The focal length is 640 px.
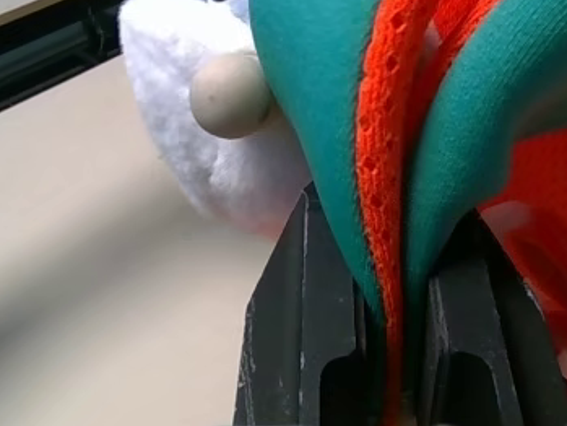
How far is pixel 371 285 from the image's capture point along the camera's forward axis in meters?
0.085

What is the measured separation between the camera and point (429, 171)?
82 millimetres

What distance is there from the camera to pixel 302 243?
0.094 meters

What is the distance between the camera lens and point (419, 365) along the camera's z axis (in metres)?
0.089

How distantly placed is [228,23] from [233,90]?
0.065 feet

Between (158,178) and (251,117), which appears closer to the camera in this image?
(251,117)

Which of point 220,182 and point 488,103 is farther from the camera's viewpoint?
point 220,182

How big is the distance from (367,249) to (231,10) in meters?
0.064

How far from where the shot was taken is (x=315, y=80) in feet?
0.278

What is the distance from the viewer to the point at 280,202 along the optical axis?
126 millimetres

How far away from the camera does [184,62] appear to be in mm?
125

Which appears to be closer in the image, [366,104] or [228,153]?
[366,104]

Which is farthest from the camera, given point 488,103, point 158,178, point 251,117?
point 158,178

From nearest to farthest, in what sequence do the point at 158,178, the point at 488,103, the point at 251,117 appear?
the point at 488,103 < the point at 251,117 < the point at 158,178

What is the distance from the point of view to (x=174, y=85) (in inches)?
5.03

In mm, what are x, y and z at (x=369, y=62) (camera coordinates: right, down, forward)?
(11, -19, 79)

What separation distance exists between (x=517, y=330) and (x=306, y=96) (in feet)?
0.135

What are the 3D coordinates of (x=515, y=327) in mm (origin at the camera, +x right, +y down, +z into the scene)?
(30, 14, 81)

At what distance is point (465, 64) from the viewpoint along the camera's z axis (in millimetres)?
75

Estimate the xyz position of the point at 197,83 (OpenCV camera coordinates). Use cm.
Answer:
(-1.5, -2.3, 11.4)

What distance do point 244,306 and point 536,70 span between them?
0.985 ft
